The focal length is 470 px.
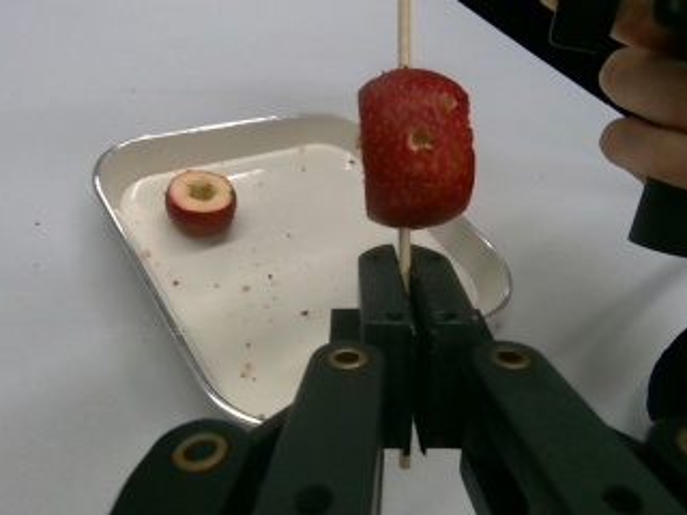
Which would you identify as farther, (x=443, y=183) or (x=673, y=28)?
(x=673, y=28)

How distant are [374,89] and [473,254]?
0.16 metres

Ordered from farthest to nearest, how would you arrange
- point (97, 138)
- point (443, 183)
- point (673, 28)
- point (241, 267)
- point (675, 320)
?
point (675, 320) > point (97, 138) > point (241, 267) > point (673, 28) > point (443, 183)

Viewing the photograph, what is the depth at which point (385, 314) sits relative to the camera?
3.18 inches

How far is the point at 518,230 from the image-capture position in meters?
0.28

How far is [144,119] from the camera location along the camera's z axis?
0.824ft

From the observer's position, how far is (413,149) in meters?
0.08

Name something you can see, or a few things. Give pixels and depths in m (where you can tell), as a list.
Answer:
- tray [314,127]: 0.266 m
- thin wooden skewer [406,33]

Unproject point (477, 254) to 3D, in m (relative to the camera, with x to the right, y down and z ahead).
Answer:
(0.067, -0.002, 0.231)

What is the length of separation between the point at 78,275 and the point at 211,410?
0.07 meters

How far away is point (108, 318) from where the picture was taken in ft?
0.56

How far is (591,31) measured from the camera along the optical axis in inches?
5.58

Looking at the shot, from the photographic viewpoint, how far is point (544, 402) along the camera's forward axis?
2.35 inches

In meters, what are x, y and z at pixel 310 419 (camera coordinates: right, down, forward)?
(-0.004, 0.020, 0.058)

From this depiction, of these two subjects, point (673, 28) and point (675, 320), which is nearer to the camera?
point (673, 28)

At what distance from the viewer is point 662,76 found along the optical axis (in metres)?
0.13

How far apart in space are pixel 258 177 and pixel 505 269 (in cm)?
13.0

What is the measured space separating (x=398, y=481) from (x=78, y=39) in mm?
303
